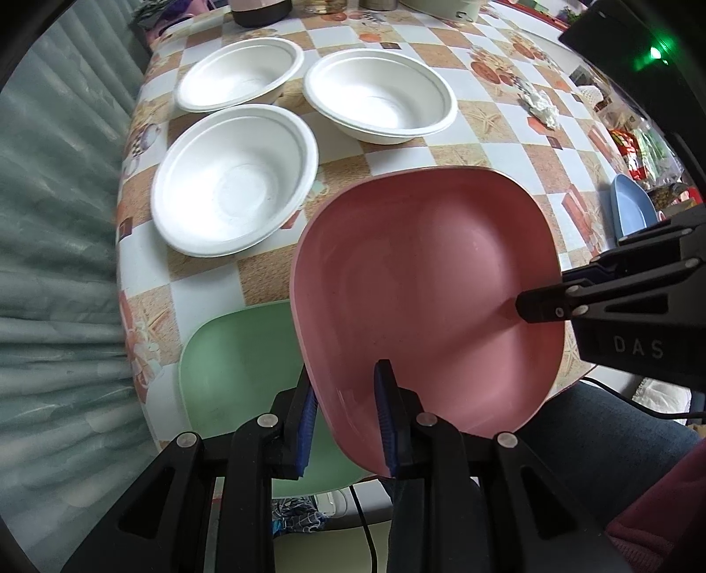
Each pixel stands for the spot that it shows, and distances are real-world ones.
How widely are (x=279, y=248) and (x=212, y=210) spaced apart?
0.064 metres

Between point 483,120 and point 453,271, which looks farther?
point 483,120

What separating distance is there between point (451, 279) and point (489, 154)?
0.155 meters

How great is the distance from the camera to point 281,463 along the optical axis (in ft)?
0.218

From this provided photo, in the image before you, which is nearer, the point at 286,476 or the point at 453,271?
the point at 286,476

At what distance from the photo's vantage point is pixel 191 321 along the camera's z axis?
0.178m

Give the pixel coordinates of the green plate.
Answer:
[238, 375]

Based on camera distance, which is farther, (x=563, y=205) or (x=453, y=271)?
(x=563, y=205)

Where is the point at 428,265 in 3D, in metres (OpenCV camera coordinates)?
(0.039, -0.017, 0.128)

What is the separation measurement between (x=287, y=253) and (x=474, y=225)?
0.122m

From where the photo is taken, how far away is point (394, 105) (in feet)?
0.640

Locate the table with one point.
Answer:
(463,146)

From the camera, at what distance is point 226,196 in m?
0.183

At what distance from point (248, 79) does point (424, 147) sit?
0.197 m

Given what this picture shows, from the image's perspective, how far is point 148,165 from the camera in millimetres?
188

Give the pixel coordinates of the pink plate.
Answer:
(424, 300)

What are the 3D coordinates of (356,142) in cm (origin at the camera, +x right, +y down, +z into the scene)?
(0.7, -12.8, 19.4)

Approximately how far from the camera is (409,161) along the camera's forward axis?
19.2cm

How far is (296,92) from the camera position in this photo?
19.7cm

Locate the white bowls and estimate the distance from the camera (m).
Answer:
(236, 181), 0.185 m

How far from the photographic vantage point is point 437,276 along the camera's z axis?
0.128m
